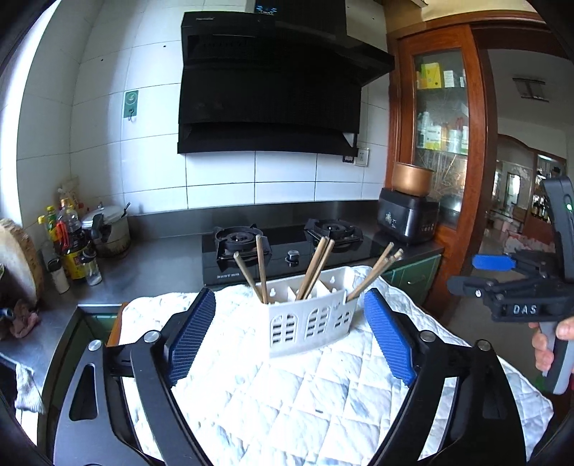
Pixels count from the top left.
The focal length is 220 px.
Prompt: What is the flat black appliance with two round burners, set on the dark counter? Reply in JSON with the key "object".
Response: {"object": "gas stove"}

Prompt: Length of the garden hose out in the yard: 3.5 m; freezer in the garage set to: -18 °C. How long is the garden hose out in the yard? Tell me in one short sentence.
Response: The garden hose is 3.5 m long.

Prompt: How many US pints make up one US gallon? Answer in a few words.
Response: Eight pints

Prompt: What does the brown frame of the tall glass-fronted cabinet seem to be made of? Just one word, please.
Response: Wood

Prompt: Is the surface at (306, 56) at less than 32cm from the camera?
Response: no

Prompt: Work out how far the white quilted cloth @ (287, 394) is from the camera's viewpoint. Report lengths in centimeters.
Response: Approximately 29cm.

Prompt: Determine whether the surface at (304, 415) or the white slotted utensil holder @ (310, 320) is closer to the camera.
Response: The surface at (304, 415) is closer to the camera.

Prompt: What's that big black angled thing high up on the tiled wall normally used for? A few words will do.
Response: Drawing away cooking fumes

